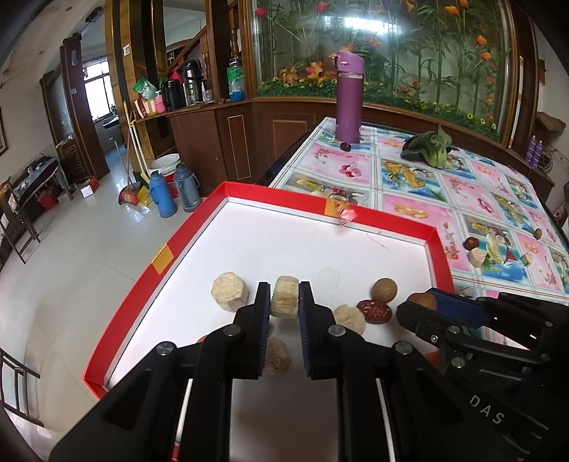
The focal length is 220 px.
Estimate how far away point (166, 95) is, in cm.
112.5
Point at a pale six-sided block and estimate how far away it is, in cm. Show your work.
Pixel: (229, 291)
Opposite edges: (215, 301), (245, 281)
Apparent size = sqrt((245 - 215)**2 + (301 - 281)**2) = 36 px
Physical size ~ 2.6 cm
Depth = focal length * physical size / apparent size = 220 * 2.6 / 36 = 15.9 cm
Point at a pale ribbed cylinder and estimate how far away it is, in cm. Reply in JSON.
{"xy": [284, 297], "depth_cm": 11.0}
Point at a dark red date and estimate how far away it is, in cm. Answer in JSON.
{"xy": [374, 310], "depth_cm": 15.0}
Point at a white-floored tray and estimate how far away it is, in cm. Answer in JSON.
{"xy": [121, 322], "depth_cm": 12.9}
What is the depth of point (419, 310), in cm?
10.9
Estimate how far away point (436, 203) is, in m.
0.29
